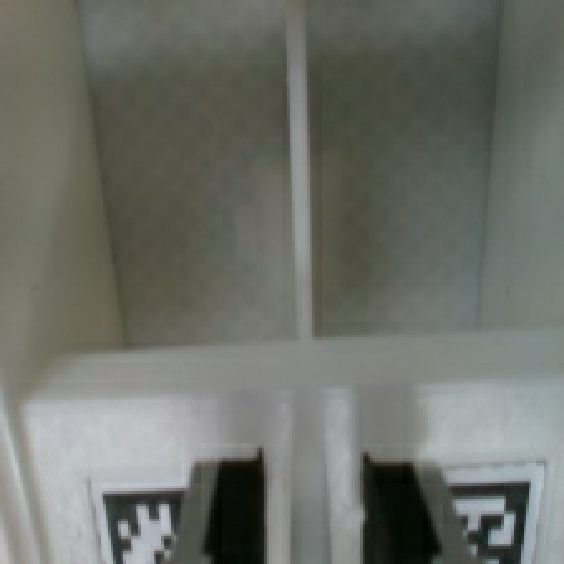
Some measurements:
What's the depth to the black-and-white tag at [139, 524]? I need it in m.
=> about 0.080 m
Looking at this photo, what's the depth of point [167, 74]? I need it in m.
=> about 0.120 m
closer one? point [268, 467] / point [489, 142]
=> point [268, 467]
Please compare point [51, 81] and point [132, 318] and say which is nearer to the camera.
=> point [51, 81]
Distance of point [303, 404] from the lens? I need it in m.
=> about 0.073 m
Estimate how far from the lens point [376, 431] is. I need it in m.
=> about 0.074 m
